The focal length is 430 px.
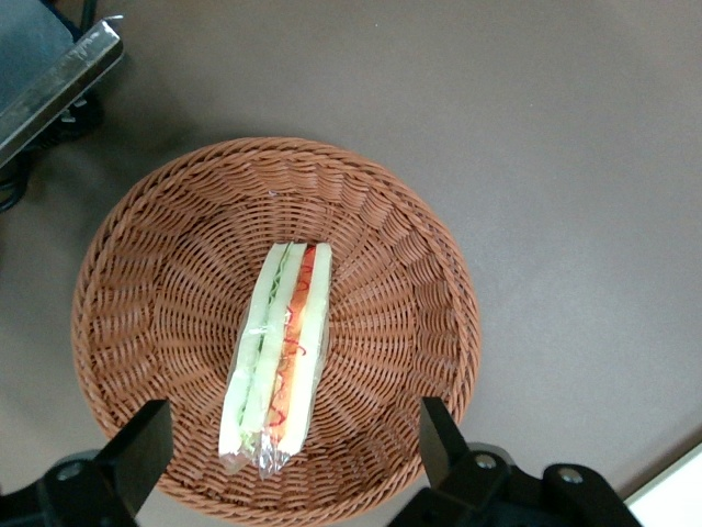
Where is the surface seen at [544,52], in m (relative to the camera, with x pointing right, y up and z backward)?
(0.148, 0.169, -0.330)

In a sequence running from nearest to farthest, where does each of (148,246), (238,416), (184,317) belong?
(238,416) → (148,246) → (184,317)

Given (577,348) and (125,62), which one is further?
(577,348)

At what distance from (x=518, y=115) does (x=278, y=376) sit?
0.880ft

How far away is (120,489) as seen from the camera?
0.339 ft

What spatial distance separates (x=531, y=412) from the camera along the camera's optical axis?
0.373 m

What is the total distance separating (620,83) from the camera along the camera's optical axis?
1.094 feet

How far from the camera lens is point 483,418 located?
0.374 m

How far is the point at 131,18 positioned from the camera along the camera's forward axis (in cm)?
32.4

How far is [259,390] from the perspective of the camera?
0.249 metres

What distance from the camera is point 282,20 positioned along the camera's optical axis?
12.82 inches

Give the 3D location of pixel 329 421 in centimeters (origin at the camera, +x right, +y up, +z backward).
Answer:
(-2.1, -12.8, -35.8)

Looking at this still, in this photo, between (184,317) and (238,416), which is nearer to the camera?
(238,416)

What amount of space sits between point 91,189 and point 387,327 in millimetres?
264

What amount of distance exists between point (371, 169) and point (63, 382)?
0.323 metres

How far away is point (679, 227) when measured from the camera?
1.149 ft

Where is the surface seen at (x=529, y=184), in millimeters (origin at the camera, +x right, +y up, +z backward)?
(142, 68, -344)

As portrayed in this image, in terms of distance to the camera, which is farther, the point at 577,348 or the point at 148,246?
the point at 577,348

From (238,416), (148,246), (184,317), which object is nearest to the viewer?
(238,416)

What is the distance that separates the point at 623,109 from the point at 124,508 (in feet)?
1.320

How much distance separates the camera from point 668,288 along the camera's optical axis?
357mm

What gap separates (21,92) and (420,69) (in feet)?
0.895

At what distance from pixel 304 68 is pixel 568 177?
0.749 feet
